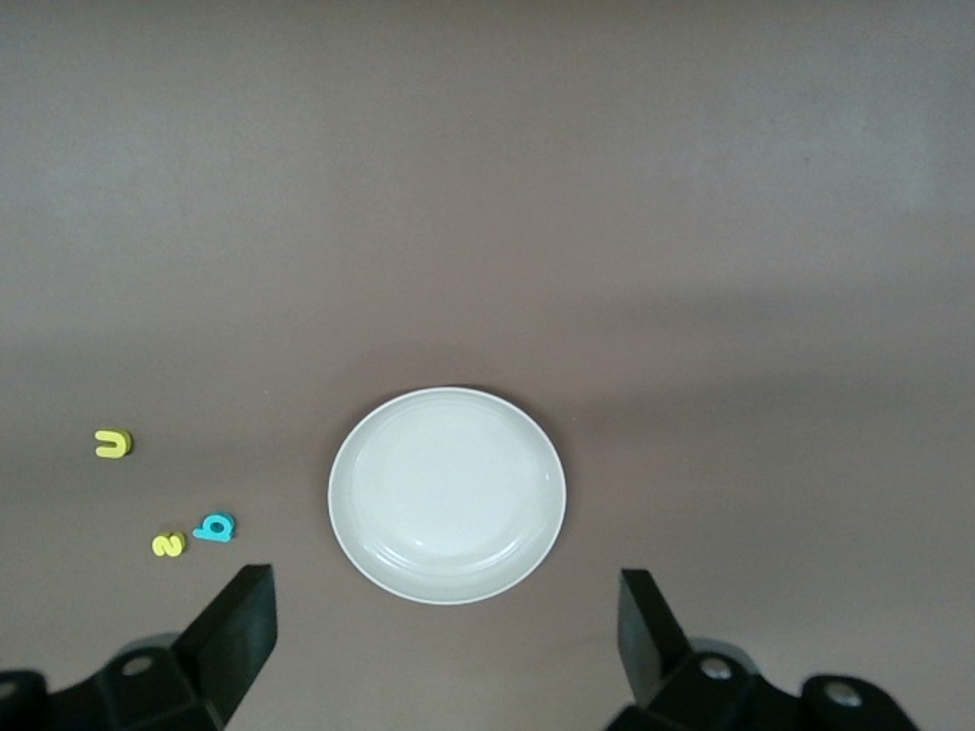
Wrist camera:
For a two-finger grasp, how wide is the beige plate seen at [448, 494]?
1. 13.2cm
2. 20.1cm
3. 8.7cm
2.
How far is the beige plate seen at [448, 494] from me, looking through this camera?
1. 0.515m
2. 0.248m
1.
